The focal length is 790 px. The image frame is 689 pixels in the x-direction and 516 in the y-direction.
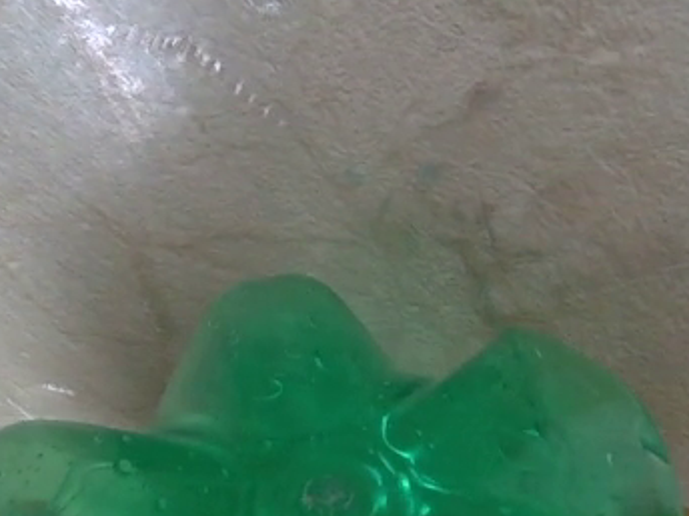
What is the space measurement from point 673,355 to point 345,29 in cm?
5.2

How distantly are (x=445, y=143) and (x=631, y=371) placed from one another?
3.5 cm

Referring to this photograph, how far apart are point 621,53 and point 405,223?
0.093 ft

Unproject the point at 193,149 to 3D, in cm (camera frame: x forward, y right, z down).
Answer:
(8.8, -1.7, -1.2)

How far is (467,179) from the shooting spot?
3.36 inches

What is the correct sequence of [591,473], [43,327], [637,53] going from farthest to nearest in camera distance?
[43,327], [637,53], [591,473]

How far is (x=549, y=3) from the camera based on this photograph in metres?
0.08

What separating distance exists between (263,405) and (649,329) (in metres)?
0.05

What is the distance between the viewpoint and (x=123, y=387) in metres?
0.10

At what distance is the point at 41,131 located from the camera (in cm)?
8.9

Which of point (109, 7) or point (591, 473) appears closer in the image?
point (591, 473)

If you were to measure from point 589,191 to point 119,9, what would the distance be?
54 millimetres

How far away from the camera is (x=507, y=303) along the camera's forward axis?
91 millimetres

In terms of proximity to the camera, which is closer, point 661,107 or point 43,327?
point 661,107

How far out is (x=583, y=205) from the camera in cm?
8.5

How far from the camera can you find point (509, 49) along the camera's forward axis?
79 mm

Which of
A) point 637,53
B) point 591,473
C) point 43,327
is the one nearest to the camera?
point 591,473

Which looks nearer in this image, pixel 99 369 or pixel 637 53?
pixel 637 53

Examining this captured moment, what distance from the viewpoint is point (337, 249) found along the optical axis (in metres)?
0.09

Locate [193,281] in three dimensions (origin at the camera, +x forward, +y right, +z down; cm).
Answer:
(9.5, -1.8, 0.3)

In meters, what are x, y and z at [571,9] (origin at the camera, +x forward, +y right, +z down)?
(0.077, 0.022, -0.024)

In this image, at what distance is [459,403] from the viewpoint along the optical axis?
0.189 feet

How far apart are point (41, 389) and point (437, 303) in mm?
55
